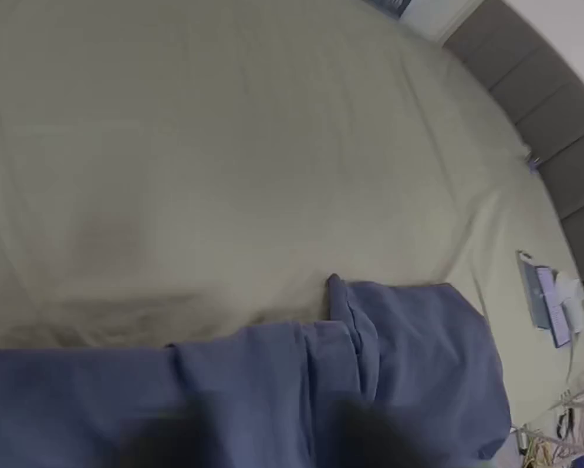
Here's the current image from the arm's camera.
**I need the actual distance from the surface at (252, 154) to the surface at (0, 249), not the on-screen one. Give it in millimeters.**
214mm.

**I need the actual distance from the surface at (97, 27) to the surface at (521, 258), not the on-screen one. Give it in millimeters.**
722mm.

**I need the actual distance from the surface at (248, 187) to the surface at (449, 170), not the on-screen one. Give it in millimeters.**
368mm.

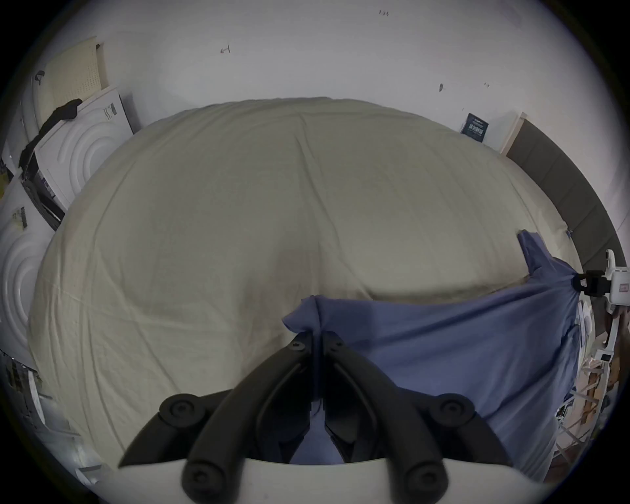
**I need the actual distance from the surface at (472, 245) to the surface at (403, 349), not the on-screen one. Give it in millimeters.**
190mm.

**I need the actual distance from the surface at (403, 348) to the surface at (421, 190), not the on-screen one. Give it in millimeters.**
240mm.

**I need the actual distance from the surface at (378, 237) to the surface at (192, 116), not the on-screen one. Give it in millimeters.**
779mm.

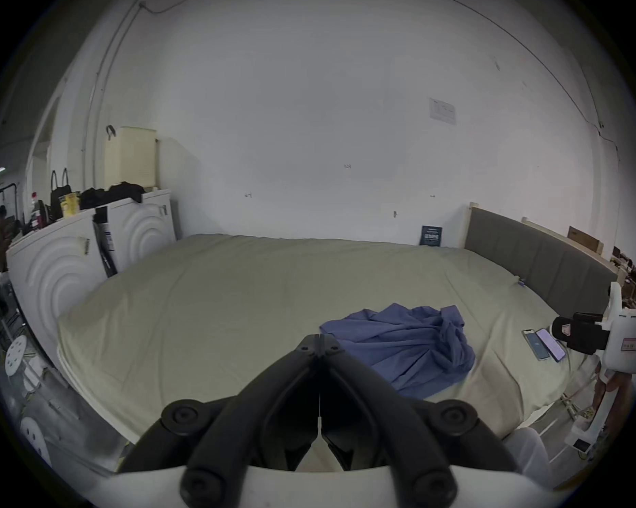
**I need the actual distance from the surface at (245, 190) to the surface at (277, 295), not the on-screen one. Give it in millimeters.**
883mm.

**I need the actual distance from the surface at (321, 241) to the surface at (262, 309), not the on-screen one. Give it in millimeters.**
674mm.

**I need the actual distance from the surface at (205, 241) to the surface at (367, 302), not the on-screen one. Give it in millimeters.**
998mm.

